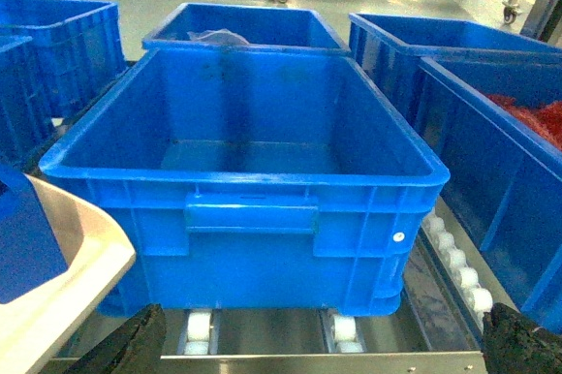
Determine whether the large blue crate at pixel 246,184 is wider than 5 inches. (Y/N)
Y
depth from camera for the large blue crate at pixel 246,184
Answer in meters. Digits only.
0.286
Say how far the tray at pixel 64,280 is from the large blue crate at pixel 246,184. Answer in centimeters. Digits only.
14.6
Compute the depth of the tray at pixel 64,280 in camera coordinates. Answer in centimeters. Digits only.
27.3
